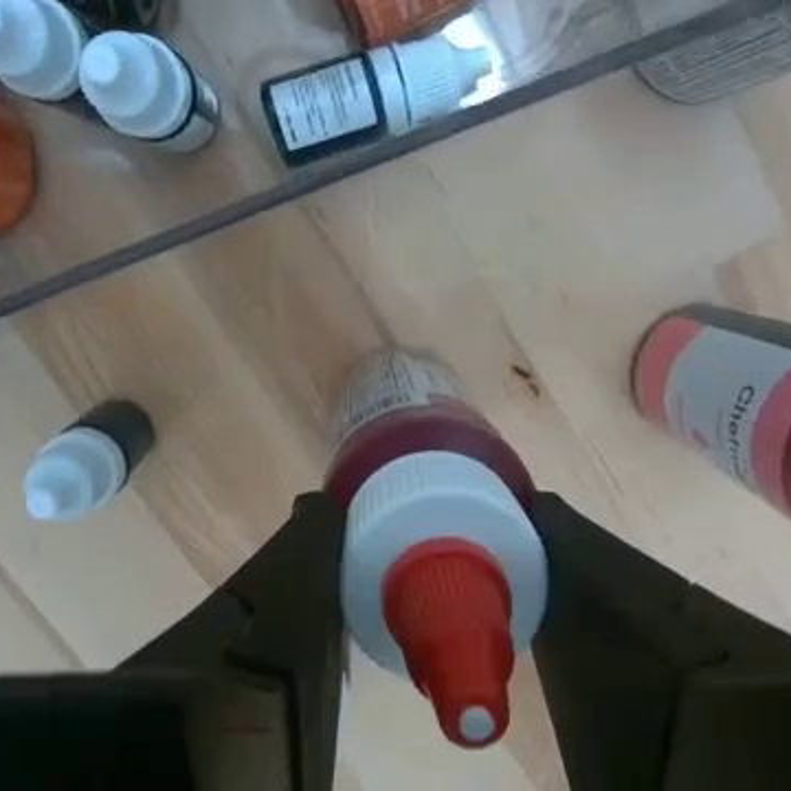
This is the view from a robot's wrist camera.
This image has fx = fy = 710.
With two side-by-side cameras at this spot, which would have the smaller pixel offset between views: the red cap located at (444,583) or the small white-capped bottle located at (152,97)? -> the small white-capped bottle
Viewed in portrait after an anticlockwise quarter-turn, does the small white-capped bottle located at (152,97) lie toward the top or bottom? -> bottom
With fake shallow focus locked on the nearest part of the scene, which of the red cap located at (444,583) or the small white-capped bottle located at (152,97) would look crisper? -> the red cap
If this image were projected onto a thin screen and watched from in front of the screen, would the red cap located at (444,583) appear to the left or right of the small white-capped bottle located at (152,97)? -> right
